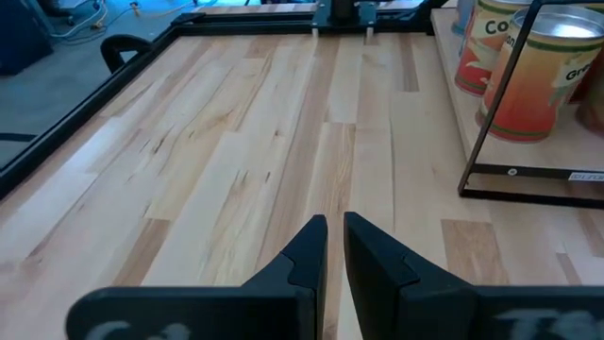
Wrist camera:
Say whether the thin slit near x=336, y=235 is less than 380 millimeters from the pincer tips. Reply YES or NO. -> YES
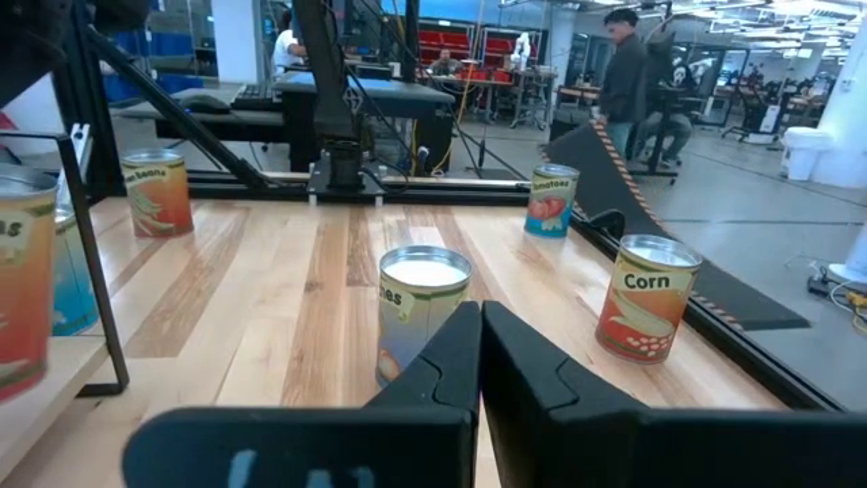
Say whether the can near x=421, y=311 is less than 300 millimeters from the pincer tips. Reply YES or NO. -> YES
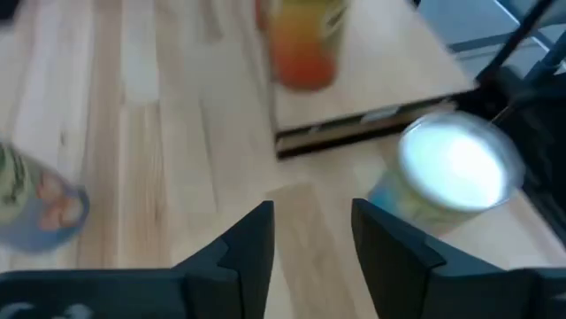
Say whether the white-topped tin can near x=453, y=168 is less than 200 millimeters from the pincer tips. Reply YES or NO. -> YES
